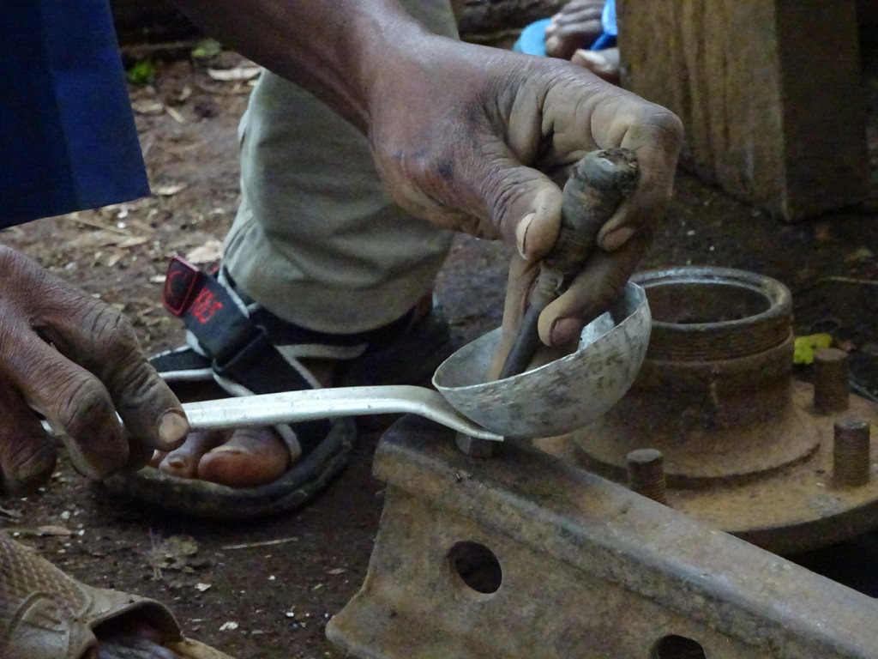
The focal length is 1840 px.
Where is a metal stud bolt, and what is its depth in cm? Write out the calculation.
Position in the image: (850, 452)
Edges: (850, 486), (851, 417)
Apparent size = sqrt((851 - 850)^2 + (486 - 417)^2) = 69 px
True size: about 3.1 cm
Depth = focal length * true size / apparent size = 1840 * 3.1 / 69 = 82.7 cm
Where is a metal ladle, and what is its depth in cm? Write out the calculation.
Position in the image: (471, 386)
Edges: (193, 428), (643, 358)
Apparent size = sqrt((643 - 193)^2 + (428 - 358)^2) = 455 px
True size: about 18.3 cm
Depth = focal length * true size / apparent size = 1840 * 18.3 / 455 = 74.0 cm
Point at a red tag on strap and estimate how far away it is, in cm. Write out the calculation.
Position in the image: (180, 286)
Edges: (174, 315), (185, 261)
Apparent size = sqrt((185 - 174)^2 + (315 - 261)^2) = 55 px
True size: about 3.0 cm
Depth = focal length * true size / apparent size = 1840 * 3.0 / 55 = 100.4 cm
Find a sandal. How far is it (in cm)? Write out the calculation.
Position in the image: (273, 368)
Edges: (99, 484), (439, 316)
Apparent size = sqrt((439 - 99)^2 + (484 - 316)^2) = 379 px
True size: about 20.6 cm
Depth = focal length * true size / apparent size = 1840 * 20.6 / 379 = 100.0 cm
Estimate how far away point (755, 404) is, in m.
0.864
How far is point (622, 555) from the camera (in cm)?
72.2
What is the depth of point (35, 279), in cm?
71.7
